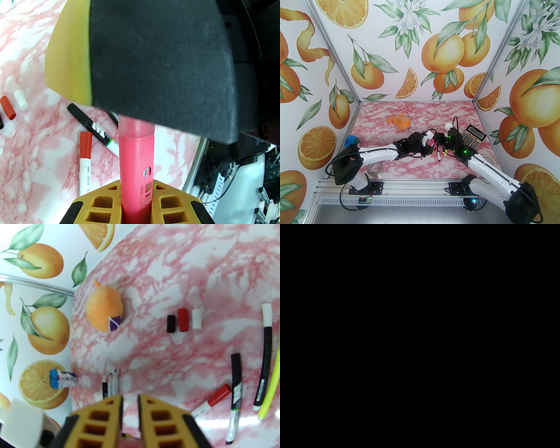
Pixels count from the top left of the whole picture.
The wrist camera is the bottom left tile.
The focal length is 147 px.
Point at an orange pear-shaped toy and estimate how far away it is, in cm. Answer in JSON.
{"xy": [103, 309], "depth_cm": 31.2}
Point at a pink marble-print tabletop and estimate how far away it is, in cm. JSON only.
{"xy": [196, 267], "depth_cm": 23.1}
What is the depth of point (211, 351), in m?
0.196
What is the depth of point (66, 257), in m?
0.565
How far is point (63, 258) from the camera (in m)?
0.564
